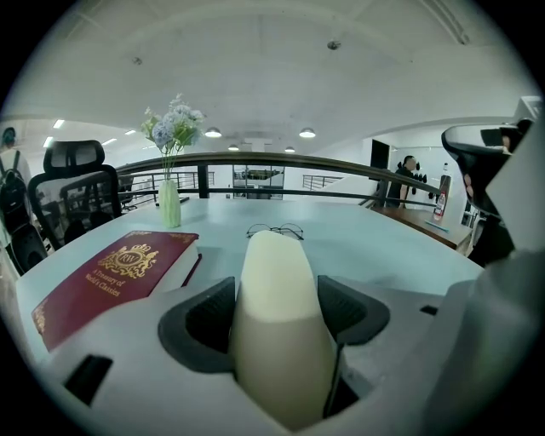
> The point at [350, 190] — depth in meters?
2.25
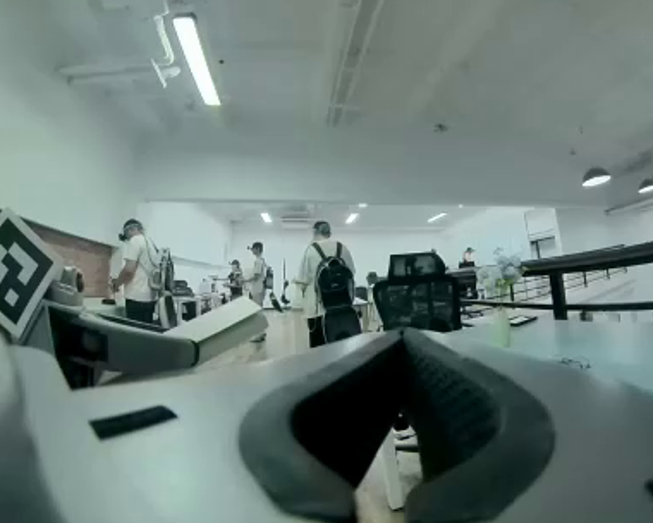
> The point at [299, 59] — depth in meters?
2.41
